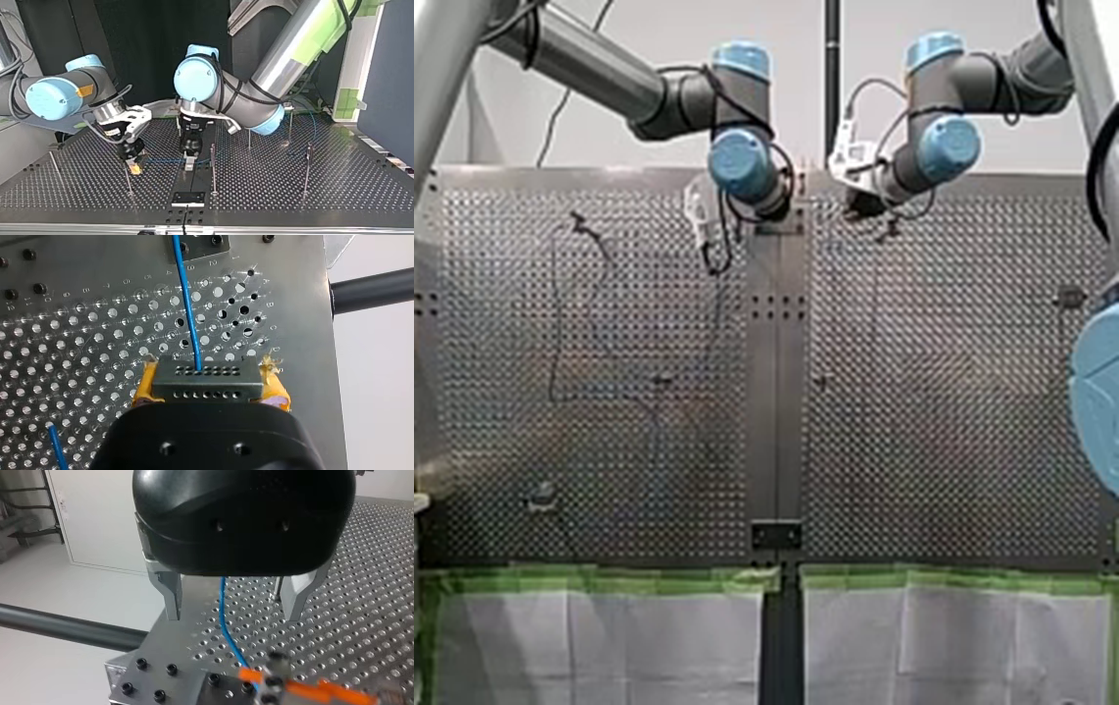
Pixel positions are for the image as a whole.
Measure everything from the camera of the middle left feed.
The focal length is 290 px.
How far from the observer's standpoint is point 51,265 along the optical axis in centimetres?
27.2

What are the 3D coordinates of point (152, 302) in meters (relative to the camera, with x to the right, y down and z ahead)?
(-0.049, -0.049, 0.270)

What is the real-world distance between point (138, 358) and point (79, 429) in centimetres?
10.5

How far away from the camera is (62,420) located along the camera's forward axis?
31.0cm

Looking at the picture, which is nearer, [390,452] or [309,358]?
[309,358]

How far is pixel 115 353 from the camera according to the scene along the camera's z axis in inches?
11.23

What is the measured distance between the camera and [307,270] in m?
0.25

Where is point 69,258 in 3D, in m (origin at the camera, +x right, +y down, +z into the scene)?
(-0.125, -0.089, 0.269)

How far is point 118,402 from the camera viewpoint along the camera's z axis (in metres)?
0.30

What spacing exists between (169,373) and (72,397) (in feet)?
0.73

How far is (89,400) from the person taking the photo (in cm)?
30.0

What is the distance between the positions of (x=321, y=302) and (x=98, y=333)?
0.680ft

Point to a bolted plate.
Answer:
(198,244)

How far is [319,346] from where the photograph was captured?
0.26 meters

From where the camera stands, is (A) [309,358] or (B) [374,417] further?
(B) [374,417]

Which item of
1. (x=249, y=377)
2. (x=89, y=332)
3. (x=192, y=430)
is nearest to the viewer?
(x=192, y=430)

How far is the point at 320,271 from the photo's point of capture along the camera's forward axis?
247 mm

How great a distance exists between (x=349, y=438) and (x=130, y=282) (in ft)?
0.91

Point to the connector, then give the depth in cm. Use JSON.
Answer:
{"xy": [205, 381], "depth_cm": 11.2}
